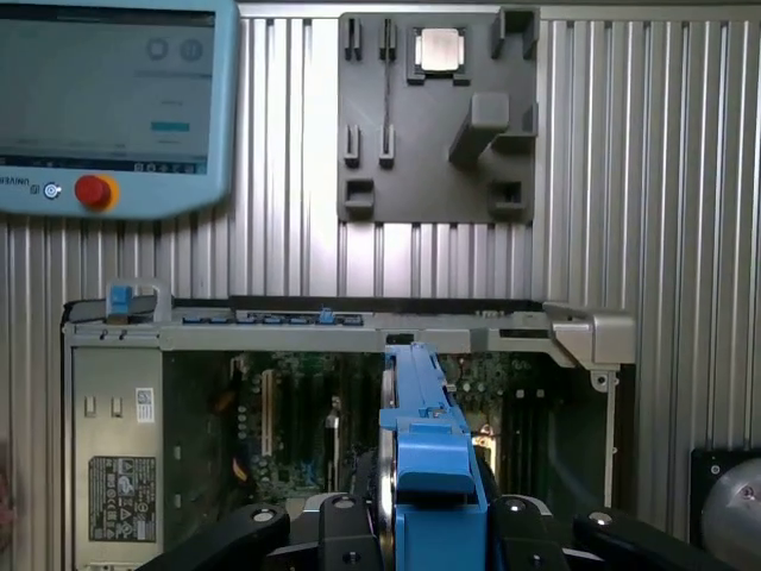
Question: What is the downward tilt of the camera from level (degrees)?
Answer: 88 deg

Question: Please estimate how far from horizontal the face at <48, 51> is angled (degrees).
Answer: 2 deg

